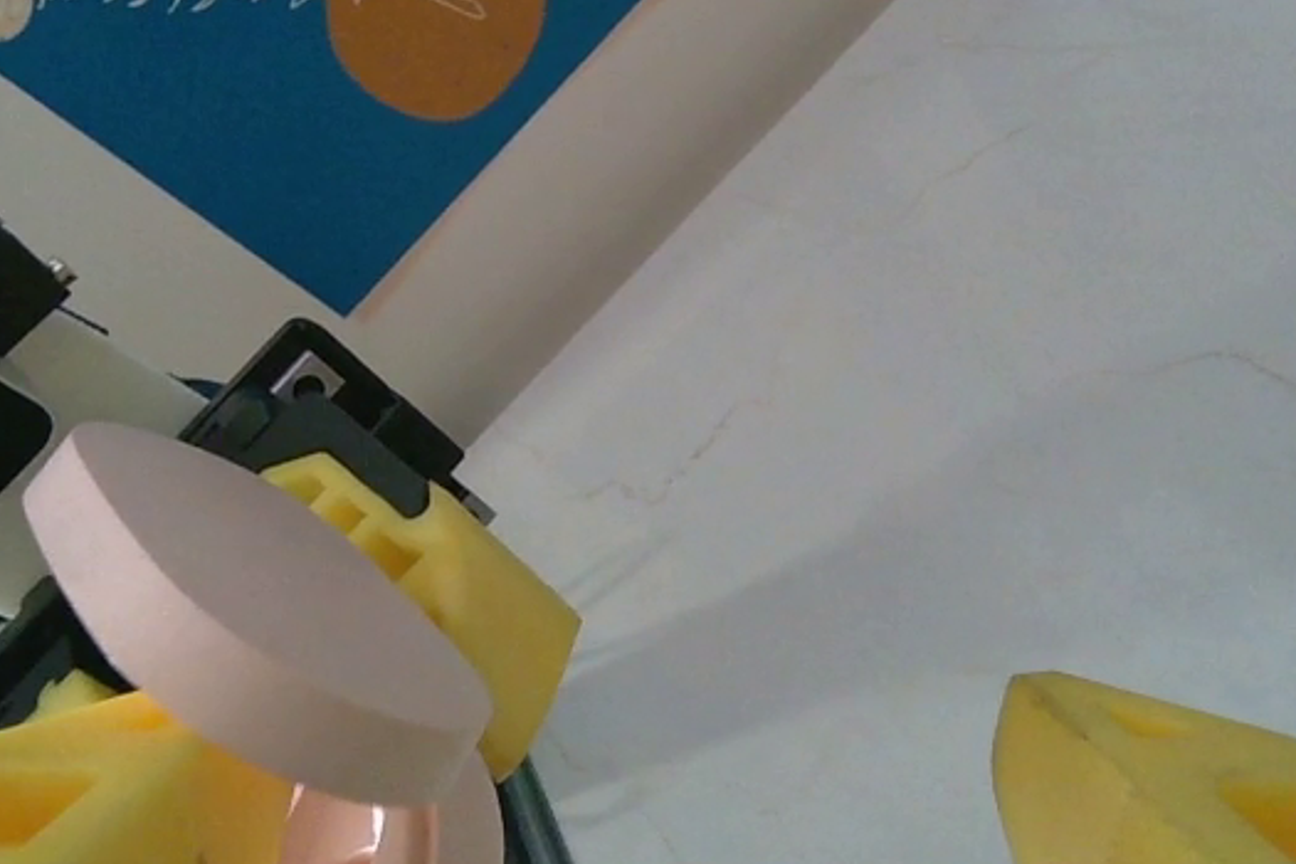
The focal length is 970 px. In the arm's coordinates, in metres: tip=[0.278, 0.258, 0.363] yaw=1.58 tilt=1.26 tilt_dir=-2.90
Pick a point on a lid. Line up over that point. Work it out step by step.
Lid: at (218, 591)
Going straight down, the gripper lands: below the image
Gap right in the image ≈ -0.009 m
Gap up in the image ≈ -0.002 m
Image right, in the arm's axes = (cos(yaw), sin(yaw)) = (cos(1.58), sin(1.58)) = (-0.009, 1.000)
Image up, in the arm's axes = (-sin(yaw), cos(yaw)) = (-1.000, -0.009)
Move = gap right × image right + gap up × image up = -0.009 × (-0.009, 1.000) + (-0.002) × (-1.000, -0.009) = (0.002, -0.009) m
New position = tip + move = (0.278, 0.258) + (0.002, -0.009) = (0.280, 0.249) m
Length of the move = √(0.002² + (-0.009)²) = 0.009 m
Lined up to begin with (within 0.02 m)? 0.009 < 0.02, so yes
